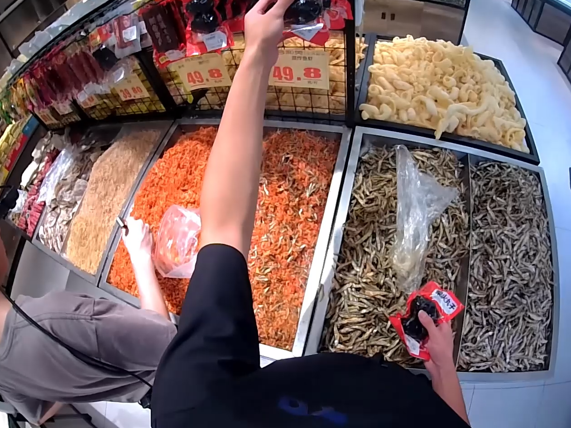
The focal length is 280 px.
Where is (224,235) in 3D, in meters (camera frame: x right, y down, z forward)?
(-0.075, 0.026, 0.338)

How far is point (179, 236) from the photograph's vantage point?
0.785 m

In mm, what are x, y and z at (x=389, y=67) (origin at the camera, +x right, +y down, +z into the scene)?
(438, -652, 1042)

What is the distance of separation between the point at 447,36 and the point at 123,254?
312.1 centimetres

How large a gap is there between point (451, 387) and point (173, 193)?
0.948m

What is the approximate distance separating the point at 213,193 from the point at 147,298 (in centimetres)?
36.9

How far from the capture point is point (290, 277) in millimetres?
759

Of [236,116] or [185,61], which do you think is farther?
[185,61]

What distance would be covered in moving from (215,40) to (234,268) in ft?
1.566

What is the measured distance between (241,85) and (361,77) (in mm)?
959

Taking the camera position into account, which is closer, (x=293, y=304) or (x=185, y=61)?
(x=293, y=304)

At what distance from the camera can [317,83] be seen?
840 mm

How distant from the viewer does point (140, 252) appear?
60.3cm

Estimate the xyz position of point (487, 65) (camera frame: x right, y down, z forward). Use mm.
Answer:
(957, -751, 945)

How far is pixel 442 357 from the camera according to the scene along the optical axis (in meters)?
0.412

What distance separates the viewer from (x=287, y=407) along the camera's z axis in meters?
0.221

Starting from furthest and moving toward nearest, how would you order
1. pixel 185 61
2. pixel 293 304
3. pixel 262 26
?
pixel 185 61 → pixel 293 304 → pixel 262 26

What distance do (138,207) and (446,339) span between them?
990mm

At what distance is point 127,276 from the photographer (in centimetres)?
85.2

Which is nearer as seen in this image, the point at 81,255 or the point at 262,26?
the point at 262,26

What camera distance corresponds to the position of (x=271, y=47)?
347mm

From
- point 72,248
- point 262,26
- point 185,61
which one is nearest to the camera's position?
point 262,26

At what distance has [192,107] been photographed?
120.6cm
